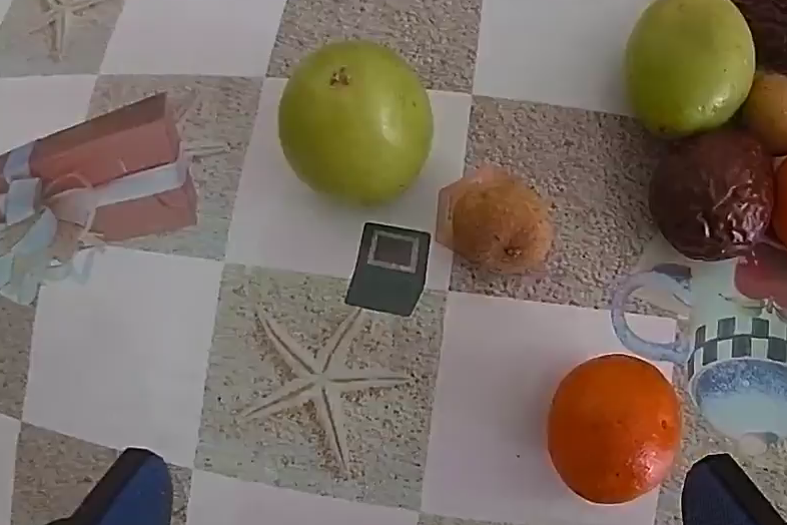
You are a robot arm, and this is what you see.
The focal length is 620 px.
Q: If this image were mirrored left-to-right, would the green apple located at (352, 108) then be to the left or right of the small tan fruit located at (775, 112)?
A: Right.
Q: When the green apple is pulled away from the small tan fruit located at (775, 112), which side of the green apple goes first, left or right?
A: Left.
